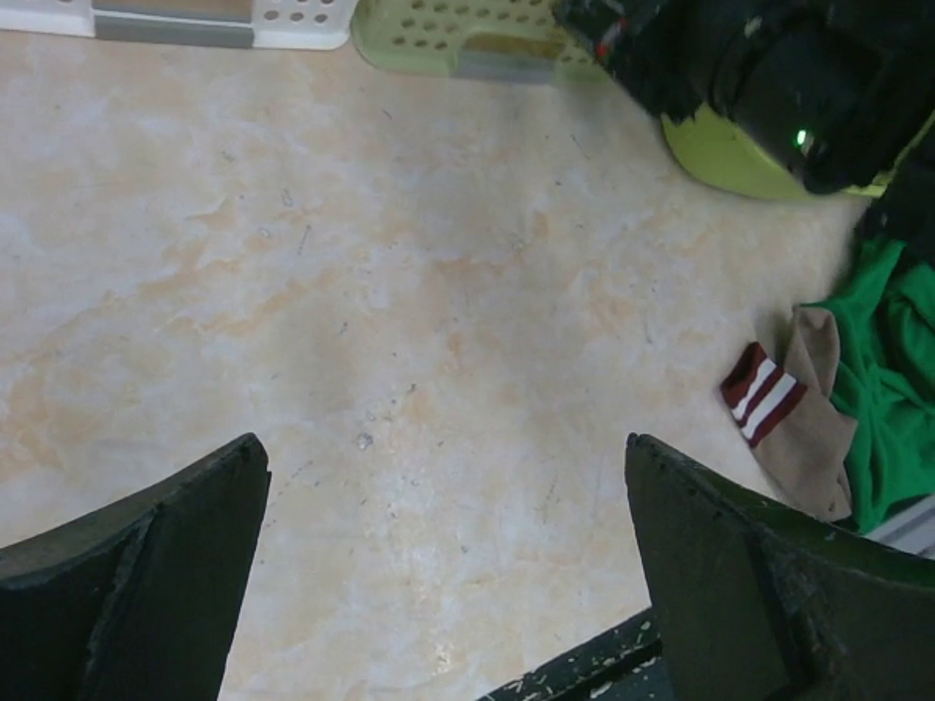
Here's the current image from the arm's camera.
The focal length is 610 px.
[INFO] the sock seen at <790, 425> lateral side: Right
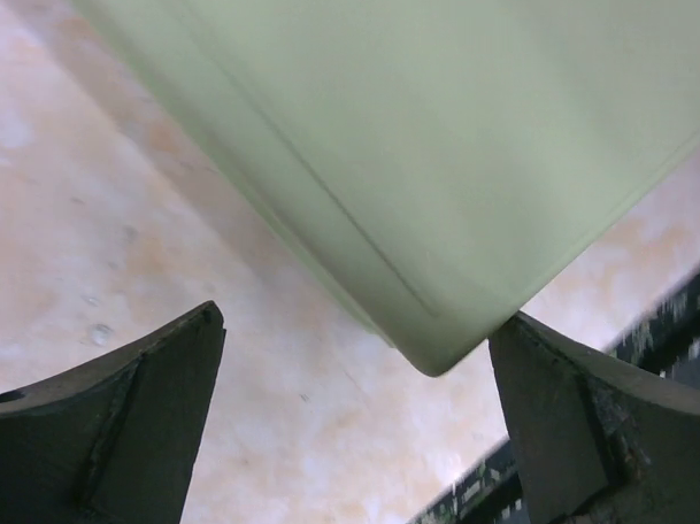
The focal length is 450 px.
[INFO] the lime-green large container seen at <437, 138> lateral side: Right
